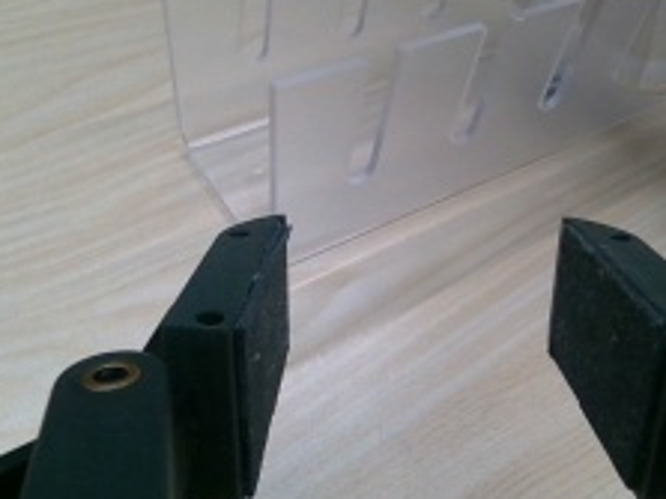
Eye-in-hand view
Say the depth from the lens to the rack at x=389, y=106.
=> The camera is 0.175 meters from the rack at x=389, y=106.
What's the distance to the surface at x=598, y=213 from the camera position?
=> Looks like 0.230 meters.
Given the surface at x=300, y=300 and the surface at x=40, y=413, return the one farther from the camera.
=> the surface at x=300, y=300
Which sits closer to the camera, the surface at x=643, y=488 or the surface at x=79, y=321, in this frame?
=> The surface at x=643, y=488.
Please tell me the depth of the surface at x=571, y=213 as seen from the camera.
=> I'd say 0.229 meters.
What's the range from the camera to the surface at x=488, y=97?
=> 0.197 meters or so.
